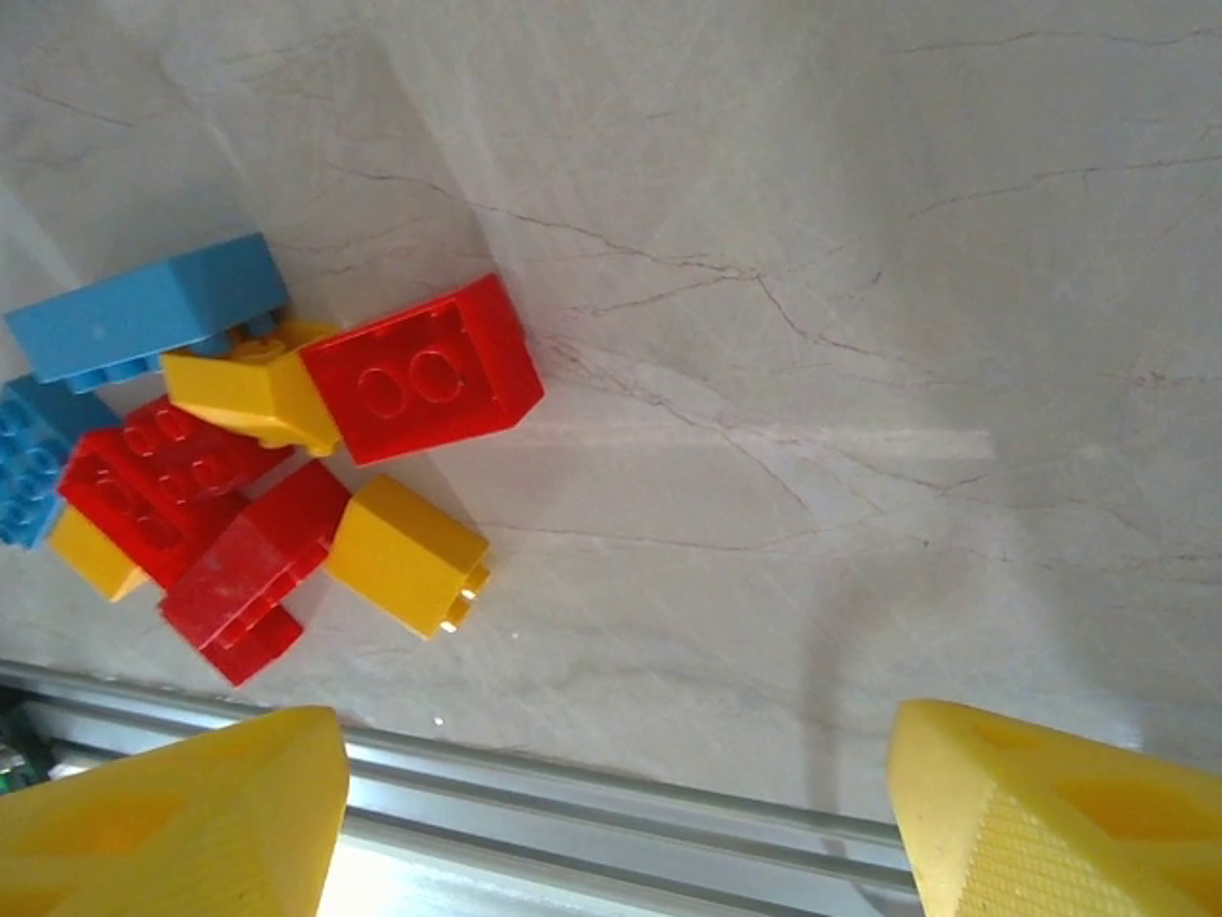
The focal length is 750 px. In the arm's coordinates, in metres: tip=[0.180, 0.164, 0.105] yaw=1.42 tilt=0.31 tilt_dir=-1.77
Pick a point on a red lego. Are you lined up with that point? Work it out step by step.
Red lego: at (440, 373)
Where the gripper would land: (736, 438)
Gap right in the picture ≈ -0.065 m
Gap up in the picture ≈ 0.016 m
Picture right, in the arm's axes = (cos(yaw), sin(yaw)) = (cos(1.42), sin(1.42)) = (0.150, 0.989)
Picture up, in the arm's axes = (-sin(yaw), cos(yaw)) = (-0.989, 0.150)
Move = gap right × picture right + gap up × picture up = -0.065 × (0.150, 0.989) + 0.016 × (-0.989, 0.150) = (-0.026, -0.062) m
New position = tip + move = (0.180, 0.164) + (-0.026, -0.062) = (0.154, 0.102) m
Distance to move = √((-0.026)² + (-0.062)²) = 0.067 m
Lined up (within 0.02 m)? 0.067 ≥ 0.02, so no
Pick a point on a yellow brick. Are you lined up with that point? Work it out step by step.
Yellow brick: at (401, 553)
Where the gripper would land: (736, 438)
Gap right in the picture ≈ -0.088 m
Gap up in the picture ≈ -0.040 m
Picture right, in the arm's axes = (cos(yaw), sin(yaw)) = (cos(1.42), sin(1.42)) = (0.150, 0.989)
Picture up, in the arm's axes = (-sin(yaw), cos(yaw)) = (-0.989, 0.150)
Move = gap right × picture right + gap up × picture up = -0.088 × (0.150, 0.989) + (-0.040) × (-0.989, 0.150) = (0.026, -0.093) m
New position = tip + move = (0.180, 0.164) + (0.026, -0.093) = (0.206, 0.071) m
Distance to move = √(0.026² + (-0.093)²) = 0.097 m
Lined up (within 0.02 m)? 0.097 ≥ 0.02, so no
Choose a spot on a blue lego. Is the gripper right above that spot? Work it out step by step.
Blue lego: at (104, 333)
Where the gripper would land: (736, 438)
Gap right in the picture ≈ -0.151 m
Gap up in the picture ≈ 0.024 m
Picture right, in the arm's axes = (cos(yaw), sin(yaw)) = (cos(1.42), sin(1.42)) = (0.150, 0.989)
Picture up, in the arm's axes = (-sin(yaw), cos(yaw)) = (-0.989, 0.150)
Move = gap right × picture right + gap up × picture up = -0.151 × (0.150, 0.989) + 0.024 × (-0.989, 0.150) = (-0.046, -0.146) m
New position = tip + move = (0.180, 0.164) + (-0.046, -0.146) = (0.134, 0.018) m
Distance to move = √((-0.046)² + (-0.146)²) = 0.153 m
Lined up (within 0.02 m)? 0.153 ≥ 0.02, so no
